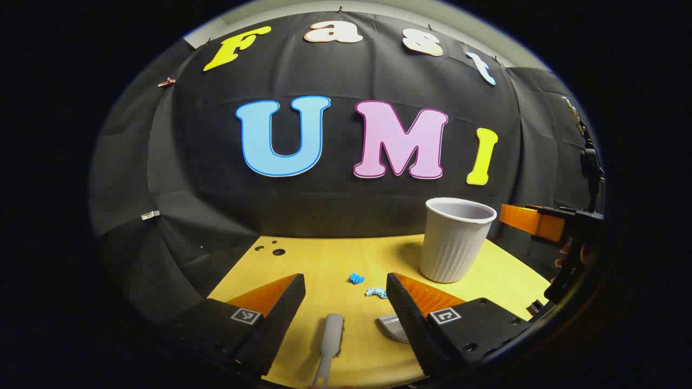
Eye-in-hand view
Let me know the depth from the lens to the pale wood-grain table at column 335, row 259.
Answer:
60.3 cm.
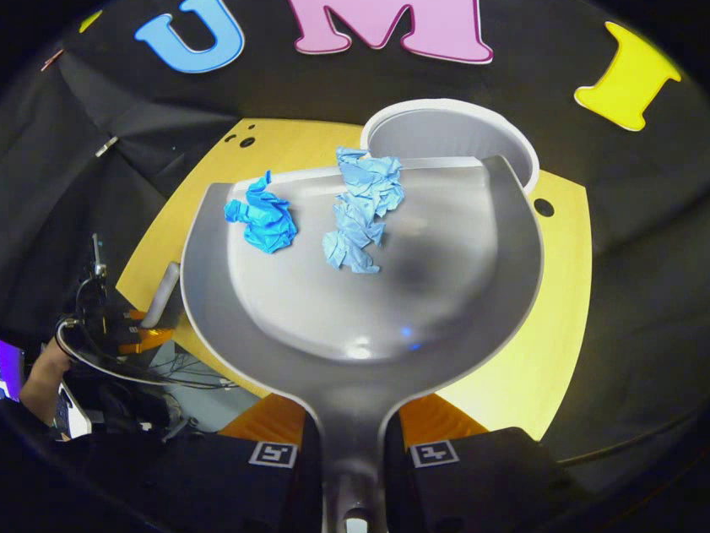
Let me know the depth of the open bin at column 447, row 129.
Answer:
33.0 cm.
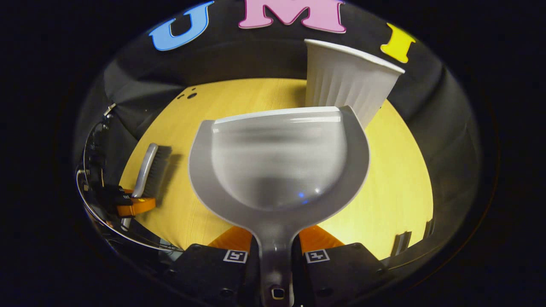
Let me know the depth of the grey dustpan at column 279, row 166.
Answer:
15.9 cm.
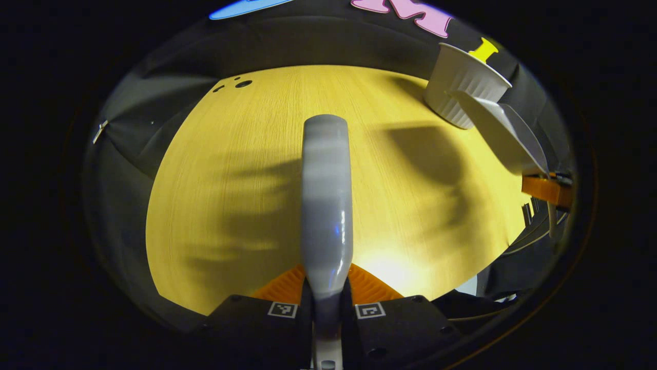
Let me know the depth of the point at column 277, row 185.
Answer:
20.6 cm.
